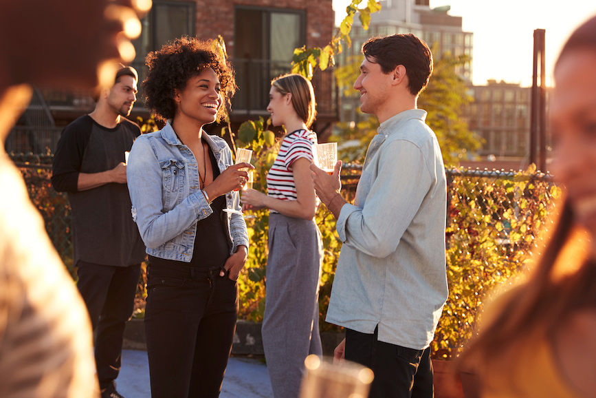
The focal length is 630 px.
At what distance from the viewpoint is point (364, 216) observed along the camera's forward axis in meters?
2.51

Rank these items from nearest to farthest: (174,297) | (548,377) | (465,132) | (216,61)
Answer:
(548,377)
(174,297)
(216,61)
(465,132)

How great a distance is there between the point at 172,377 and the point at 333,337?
2533 mm

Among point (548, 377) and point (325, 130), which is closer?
point (548, 377)

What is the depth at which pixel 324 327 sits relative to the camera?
516cm

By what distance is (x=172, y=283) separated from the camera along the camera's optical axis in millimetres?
2768

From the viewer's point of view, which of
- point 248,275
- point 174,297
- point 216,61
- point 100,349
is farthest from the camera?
point 248,275

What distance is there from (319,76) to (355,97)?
194 feet

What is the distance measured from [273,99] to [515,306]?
3.00 m

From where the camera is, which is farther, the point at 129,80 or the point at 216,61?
the point at 129,80

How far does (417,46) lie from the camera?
281cm

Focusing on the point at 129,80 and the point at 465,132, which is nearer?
the point at 129,80

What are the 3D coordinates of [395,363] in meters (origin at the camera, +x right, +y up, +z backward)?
(0.39, -0.66, -2.53)

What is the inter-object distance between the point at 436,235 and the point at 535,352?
1.49m

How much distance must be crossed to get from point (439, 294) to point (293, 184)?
131 centimetres

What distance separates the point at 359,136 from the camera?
2365 centimetres

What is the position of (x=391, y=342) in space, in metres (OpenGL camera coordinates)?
(0.38, -0.58, -2.53)

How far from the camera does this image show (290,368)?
3739 millimetres

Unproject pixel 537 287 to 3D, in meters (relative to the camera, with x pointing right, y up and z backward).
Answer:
(0.47, -0.17, -1.23)

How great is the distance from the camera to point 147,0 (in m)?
1.00

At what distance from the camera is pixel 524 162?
3979cm

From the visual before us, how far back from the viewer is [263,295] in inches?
215

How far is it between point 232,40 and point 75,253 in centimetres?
1319
